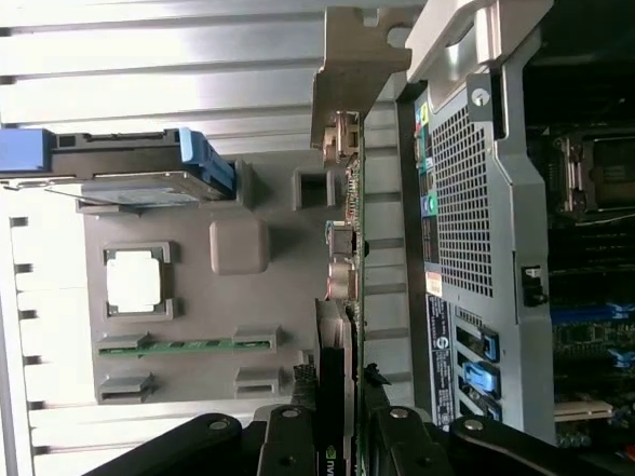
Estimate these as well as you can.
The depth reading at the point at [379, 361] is 0.373 meters.
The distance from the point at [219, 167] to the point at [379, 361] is 0.217 meters.
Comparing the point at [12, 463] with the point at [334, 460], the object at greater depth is the point at [12, 463].
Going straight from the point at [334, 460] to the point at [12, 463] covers 0.389 meters.
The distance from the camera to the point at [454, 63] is 0.259 meters.
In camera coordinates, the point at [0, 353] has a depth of 0.365 meters.
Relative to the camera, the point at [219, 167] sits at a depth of 0.276 meters.
